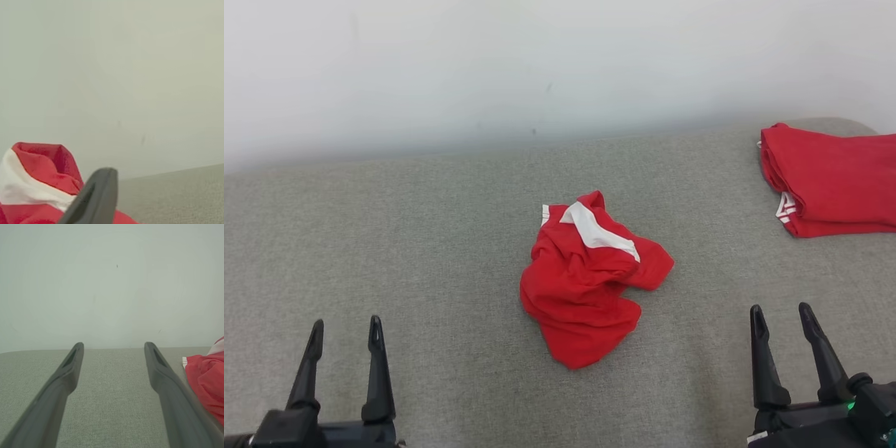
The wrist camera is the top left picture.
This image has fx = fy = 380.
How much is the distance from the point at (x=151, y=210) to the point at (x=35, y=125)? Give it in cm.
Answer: 35.4
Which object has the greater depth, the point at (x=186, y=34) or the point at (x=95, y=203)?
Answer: point at (x=186, y=34)
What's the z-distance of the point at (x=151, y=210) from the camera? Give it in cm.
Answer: 38.8
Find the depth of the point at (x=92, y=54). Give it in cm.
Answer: 63.6
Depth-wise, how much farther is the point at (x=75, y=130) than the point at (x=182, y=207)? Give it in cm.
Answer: 30.2
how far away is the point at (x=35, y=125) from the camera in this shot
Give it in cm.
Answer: 69.1
